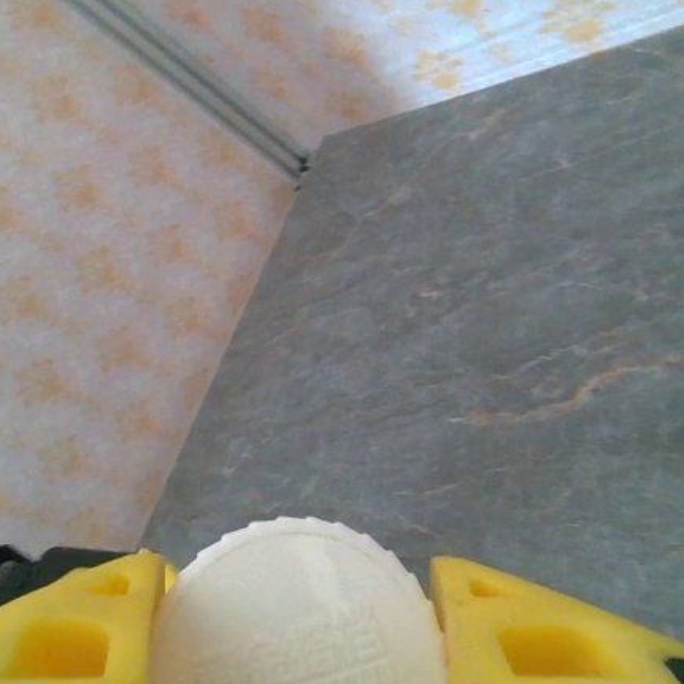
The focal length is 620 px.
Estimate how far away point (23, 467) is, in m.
0.694
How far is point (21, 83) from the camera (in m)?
0.656
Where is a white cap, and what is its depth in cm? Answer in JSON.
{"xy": [295, 632], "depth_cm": 7.4}
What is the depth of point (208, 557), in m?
0.081
